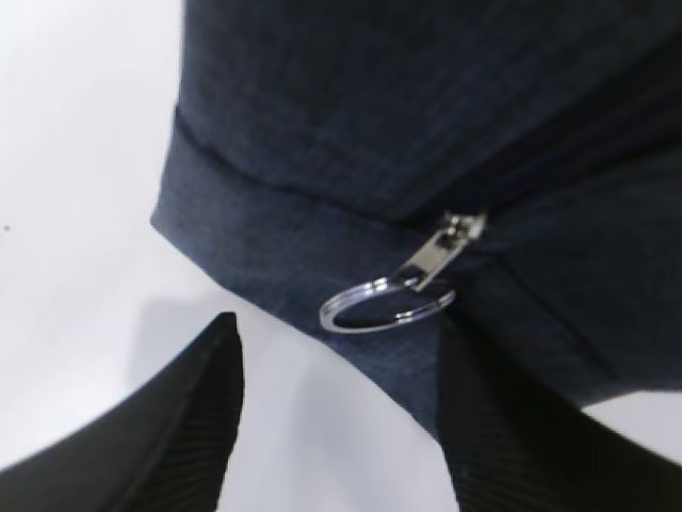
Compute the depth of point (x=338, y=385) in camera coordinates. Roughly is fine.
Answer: 0.16 metres.
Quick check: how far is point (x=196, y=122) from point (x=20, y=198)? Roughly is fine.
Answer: 0.11 metres.
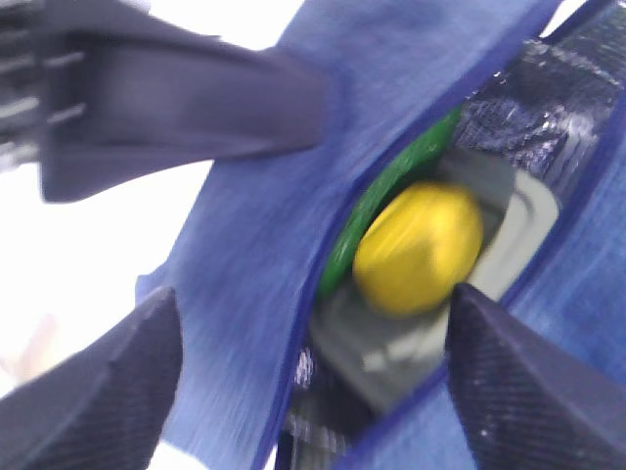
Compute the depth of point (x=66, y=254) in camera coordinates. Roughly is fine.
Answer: 0.47 metres.
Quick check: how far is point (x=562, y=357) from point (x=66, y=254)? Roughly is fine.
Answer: 0.47 metres.
